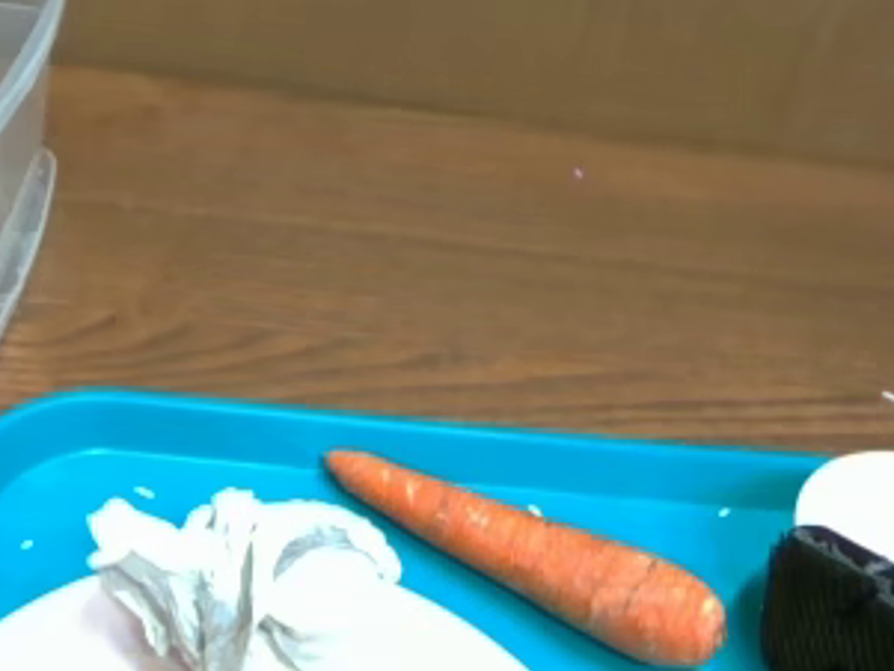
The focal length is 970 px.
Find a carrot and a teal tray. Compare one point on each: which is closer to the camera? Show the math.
Carrot: pixel (607, 586), depth: about 27.6 cm
Teal tray: pixel (84, 446), depth: about 32.2 cm
Comparison: 27.6 < 32.2
Closer to the camera: carrot
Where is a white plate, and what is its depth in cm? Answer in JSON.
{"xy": [57, 669], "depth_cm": 24.7}
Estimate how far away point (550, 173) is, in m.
0.573
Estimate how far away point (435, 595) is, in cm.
29.5
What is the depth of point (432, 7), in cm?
59.3
